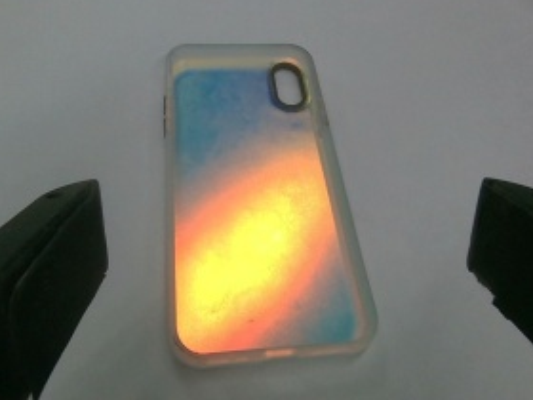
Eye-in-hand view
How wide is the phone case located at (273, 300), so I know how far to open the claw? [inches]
roughly 3.0 in
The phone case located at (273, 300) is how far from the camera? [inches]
Roughly 6.1 in from the viewpoint.
